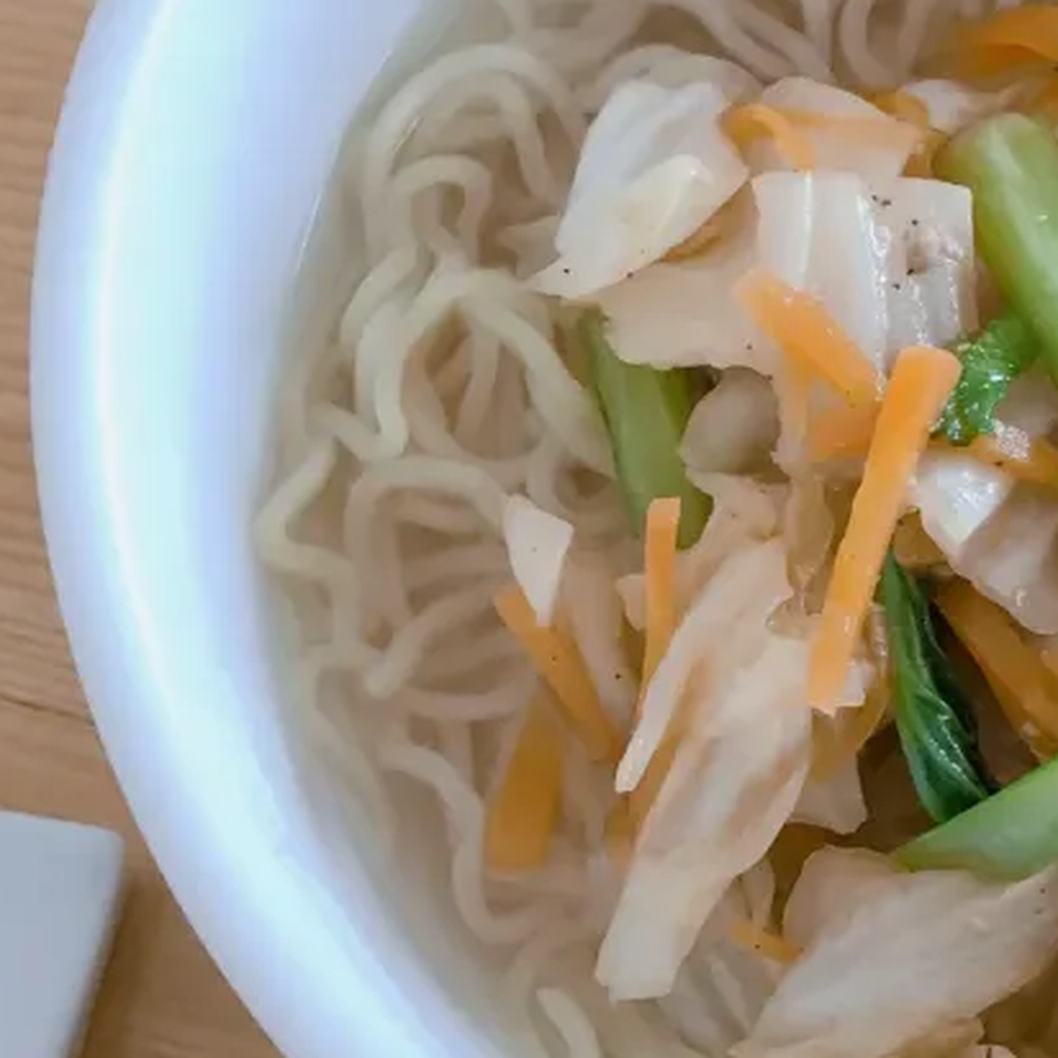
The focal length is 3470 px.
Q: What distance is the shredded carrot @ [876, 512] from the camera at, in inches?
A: ~11.6 in
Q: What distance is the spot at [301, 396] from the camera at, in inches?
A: ~12.9 in
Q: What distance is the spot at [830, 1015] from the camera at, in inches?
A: ~11.7 in
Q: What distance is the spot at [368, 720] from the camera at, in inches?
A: ~12.6 in
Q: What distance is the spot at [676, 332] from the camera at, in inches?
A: ~12.4 in
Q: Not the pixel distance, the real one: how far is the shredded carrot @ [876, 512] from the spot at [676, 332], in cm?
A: ~3.2 cm
